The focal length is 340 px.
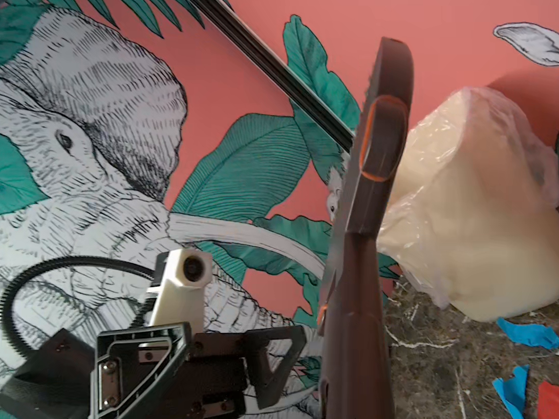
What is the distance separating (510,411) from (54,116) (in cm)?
89.5

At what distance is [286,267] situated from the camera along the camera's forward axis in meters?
0.831

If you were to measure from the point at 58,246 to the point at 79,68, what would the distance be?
32.3 cm

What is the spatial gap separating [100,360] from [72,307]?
1.763 feet

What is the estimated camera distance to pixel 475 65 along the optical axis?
510mm

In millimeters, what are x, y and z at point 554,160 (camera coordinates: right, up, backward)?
(387, 67, -422)

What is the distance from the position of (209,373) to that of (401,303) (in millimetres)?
590

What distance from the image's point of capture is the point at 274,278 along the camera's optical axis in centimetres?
82.2

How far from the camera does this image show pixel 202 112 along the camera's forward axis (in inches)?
32.83

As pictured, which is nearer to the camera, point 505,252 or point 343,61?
point 505,252

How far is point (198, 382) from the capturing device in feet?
0.877

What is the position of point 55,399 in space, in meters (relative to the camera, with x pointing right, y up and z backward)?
(-0.171, -0.142, -0.305)

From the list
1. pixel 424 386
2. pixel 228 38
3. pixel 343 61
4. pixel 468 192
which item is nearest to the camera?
pixel 468 192

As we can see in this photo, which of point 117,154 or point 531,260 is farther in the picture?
point 117,154

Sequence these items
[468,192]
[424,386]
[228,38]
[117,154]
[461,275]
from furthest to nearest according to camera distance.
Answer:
[228,38] → [117,154] → [424,386] → [461,275] → [468,192]

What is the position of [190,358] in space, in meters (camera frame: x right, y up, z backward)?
(-0.063, -0.105, -0.270)

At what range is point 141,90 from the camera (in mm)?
810

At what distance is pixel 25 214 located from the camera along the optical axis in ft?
2.417

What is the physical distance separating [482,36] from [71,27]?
753 millimetres

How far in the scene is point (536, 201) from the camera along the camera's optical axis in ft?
1.245

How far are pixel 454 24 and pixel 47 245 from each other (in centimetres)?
78.7

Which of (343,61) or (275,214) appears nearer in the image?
(343,61)

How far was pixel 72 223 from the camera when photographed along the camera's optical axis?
751 millimetres
